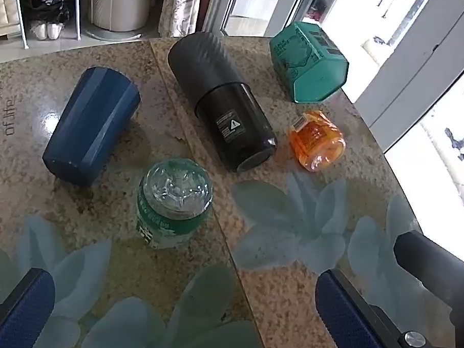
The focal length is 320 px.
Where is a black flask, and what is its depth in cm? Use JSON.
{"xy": [217, 91], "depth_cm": 33.8}
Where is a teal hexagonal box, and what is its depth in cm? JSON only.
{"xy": [311, 66], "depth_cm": 38.6}
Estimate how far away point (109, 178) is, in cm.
33.8
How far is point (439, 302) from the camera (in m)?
0.338
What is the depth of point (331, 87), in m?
0.442
